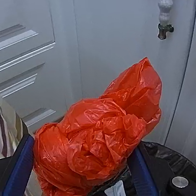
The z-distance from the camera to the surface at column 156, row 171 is 9 centimetres.
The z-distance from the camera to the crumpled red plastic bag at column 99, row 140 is 10 centimetres.
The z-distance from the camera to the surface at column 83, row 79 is 72 centimetres.
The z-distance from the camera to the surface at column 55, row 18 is 61 centimetres.
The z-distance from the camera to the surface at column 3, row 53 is 57 centimetres.
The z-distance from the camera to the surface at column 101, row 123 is 10 centimetres.
